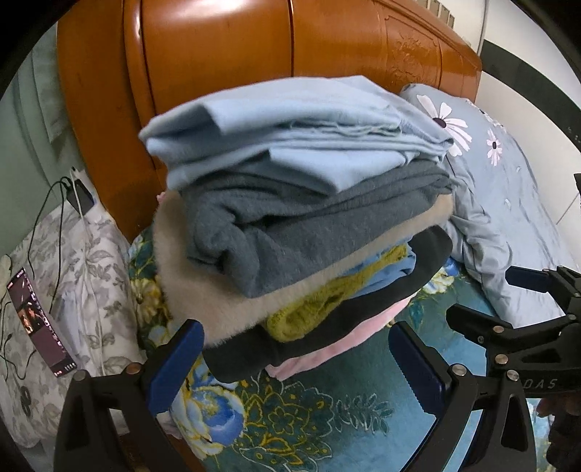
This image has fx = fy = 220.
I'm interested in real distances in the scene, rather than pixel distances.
The vector from the point at (119, 208) to the point at (378, 346) has a length of 0.552 m.
Of the point at (274, 356) and the point at (184, 243), the more remote from the camera is the point at (274, 356).
Seen from the camera, the point at (119, 208) lies at a depth of 0.356 m.
The vector from the point at (368, 359) to the point at (305, 300) has a length of 0.188 m.
Between the point at (305, 300) and the point at (128, 387), the more distant from the lens is the point at (305, 300).
